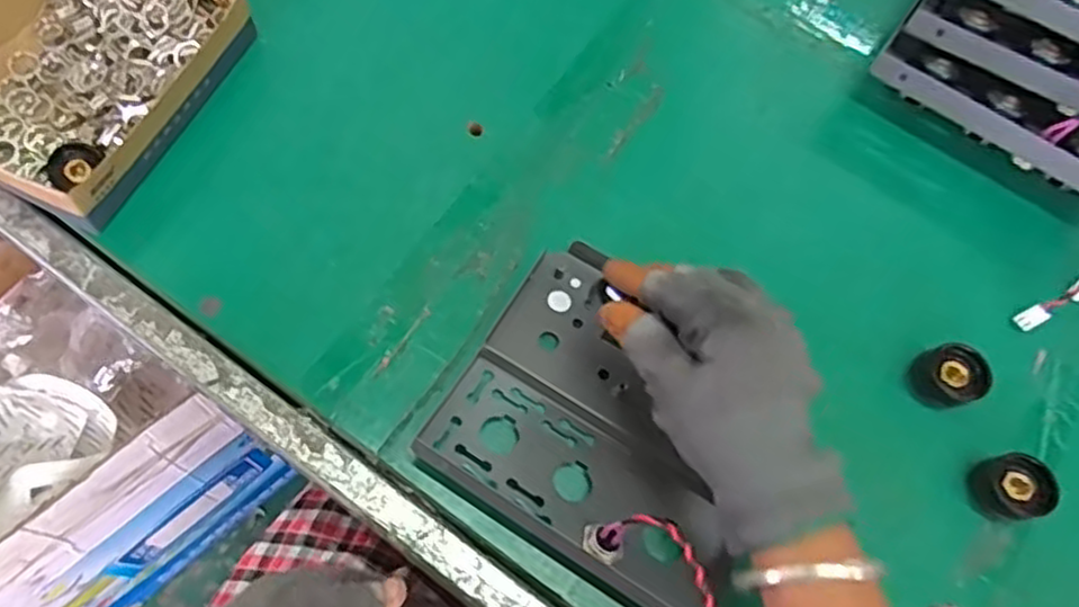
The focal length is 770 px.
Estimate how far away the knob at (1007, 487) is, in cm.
37.8
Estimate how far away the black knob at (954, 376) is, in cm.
40.0
